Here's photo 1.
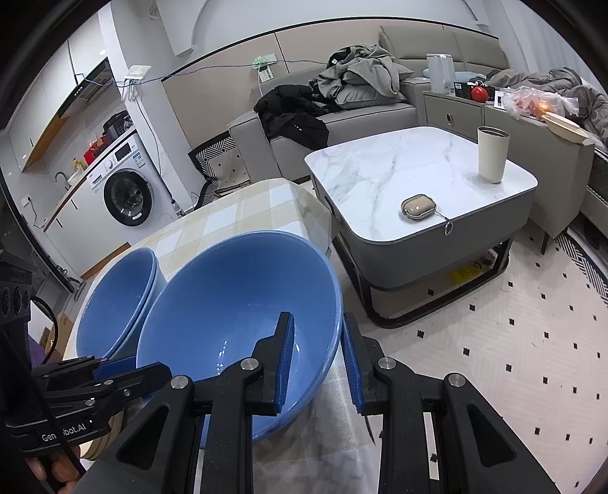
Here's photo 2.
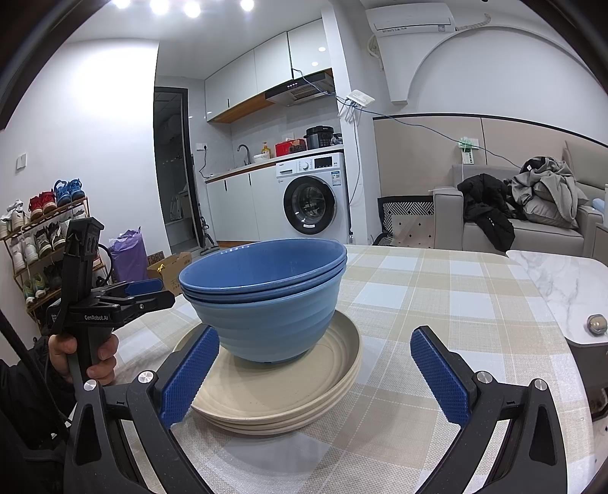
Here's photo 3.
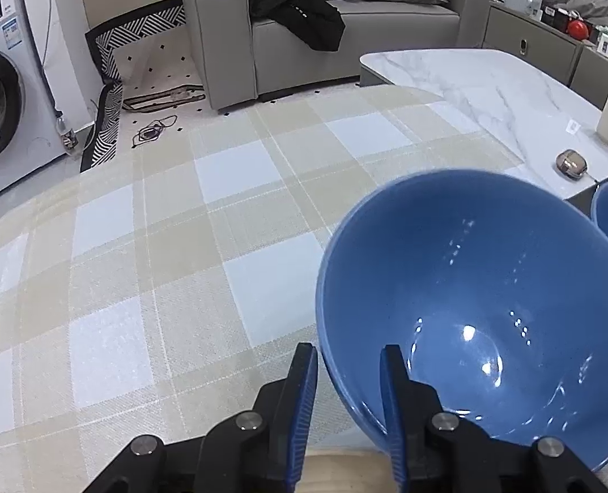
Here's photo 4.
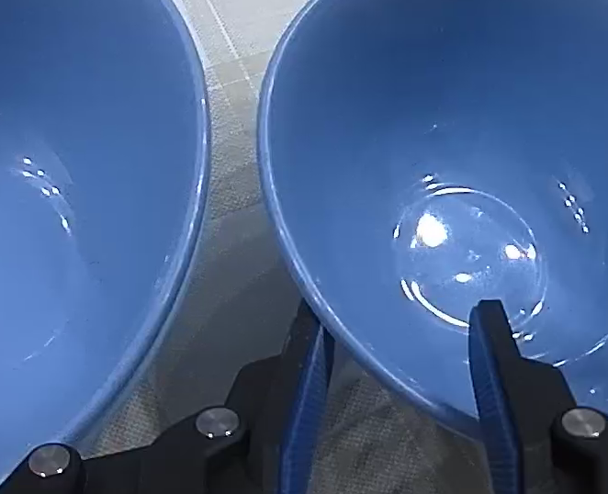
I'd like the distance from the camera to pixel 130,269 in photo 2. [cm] 124.7 centimetres
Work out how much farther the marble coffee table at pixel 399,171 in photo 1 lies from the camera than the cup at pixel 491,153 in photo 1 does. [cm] 20.4 centimetres
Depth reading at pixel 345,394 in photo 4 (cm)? 22.1 centimetres
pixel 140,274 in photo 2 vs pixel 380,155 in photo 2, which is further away pixel 380,155 in photo 2
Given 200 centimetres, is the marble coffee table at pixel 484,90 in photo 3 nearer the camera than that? yes
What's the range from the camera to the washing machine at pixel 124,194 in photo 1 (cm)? 157.9 centimetres
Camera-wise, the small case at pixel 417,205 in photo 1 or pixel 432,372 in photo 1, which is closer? the small case at pixel 417,205 in photo 1
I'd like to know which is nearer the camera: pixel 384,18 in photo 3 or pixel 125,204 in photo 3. pixel 125,204 in photo 3
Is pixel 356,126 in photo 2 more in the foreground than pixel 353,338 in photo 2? no
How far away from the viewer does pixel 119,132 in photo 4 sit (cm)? 18.1 centimetres
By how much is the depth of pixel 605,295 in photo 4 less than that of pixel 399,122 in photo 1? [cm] 128.9 centimetres
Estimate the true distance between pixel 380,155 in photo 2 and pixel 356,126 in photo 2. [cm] 81.5 centimetres
